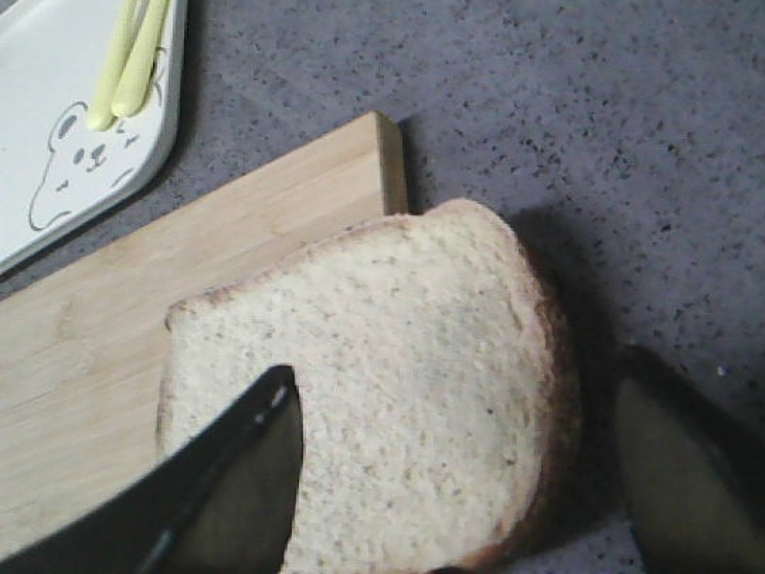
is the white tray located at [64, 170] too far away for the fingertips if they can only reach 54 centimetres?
No

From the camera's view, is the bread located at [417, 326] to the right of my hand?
No

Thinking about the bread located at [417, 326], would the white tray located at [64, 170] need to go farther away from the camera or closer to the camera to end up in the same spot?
closer

